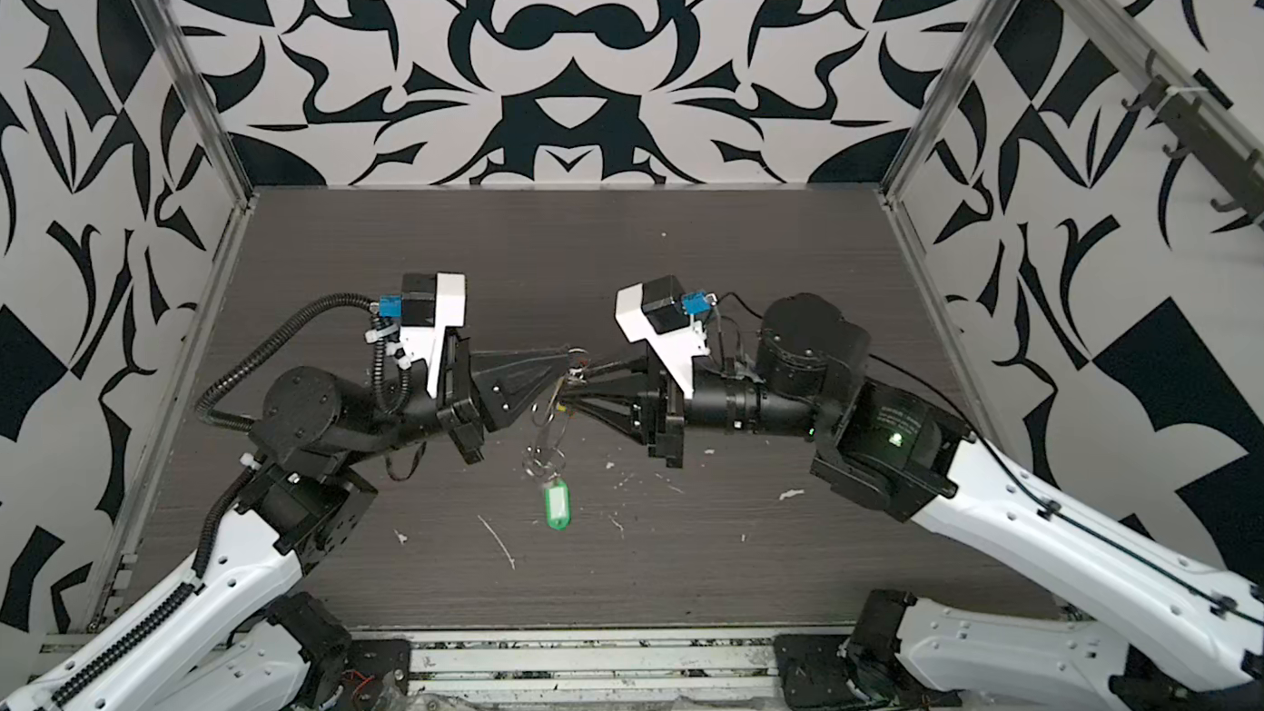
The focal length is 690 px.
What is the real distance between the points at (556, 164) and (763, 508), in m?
0.661
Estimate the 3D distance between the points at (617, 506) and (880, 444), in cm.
46.2
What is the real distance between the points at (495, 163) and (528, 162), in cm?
5.9
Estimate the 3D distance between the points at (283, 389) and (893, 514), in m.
0.444
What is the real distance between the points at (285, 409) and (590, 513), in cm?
50.5
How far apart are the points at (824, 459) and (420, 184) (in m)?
0.932
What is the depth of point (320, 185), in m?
1.268
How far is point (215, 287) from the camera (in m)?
1.161
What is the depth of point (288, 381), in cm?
48.8
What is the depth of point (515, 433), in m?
0.551
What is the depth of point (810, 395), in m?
0.484
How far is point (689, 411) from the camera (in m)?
0.526
